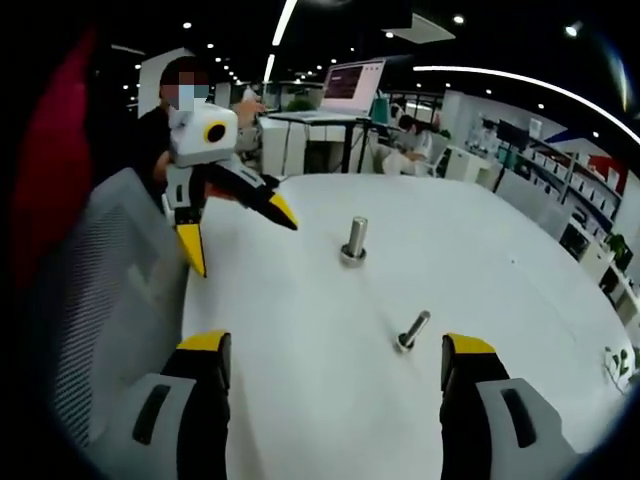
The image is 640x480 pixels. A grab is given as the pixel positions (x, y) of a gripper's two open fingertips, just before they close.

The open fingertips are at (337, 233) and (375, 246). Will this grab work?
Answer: Yes

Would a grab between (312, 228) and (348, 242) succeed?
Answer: No

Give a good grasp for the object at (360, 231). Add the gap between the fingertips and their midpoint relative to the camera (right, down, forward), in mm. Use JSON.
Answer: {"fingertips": [[337, 237], [374, 241]], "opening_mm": 51, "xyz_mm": [38, -6, 279]}

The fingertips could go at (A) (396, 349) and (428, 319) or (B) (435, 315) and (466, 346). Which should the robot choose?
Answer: A

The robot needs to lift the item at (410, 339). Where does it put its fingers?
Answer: [[404, 312], [418, 356]]

